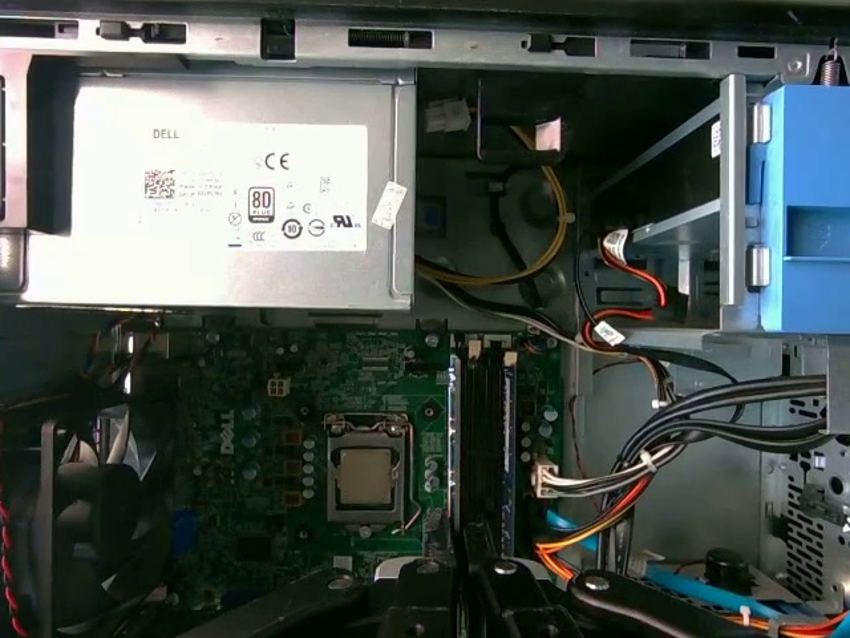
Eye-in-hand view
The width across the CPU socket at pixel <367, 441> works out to 4.7 cm.
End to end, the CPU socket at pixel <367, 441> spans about 6.6 cm.
